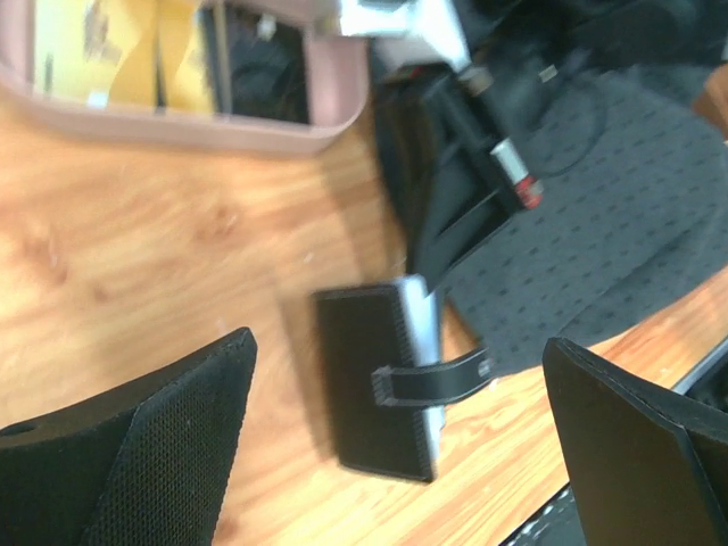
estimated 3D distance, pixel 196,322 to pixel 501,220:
19 cm.
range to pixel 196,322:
28 cm.
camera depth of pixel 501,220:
30 cm.
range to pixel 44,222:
26 cm.
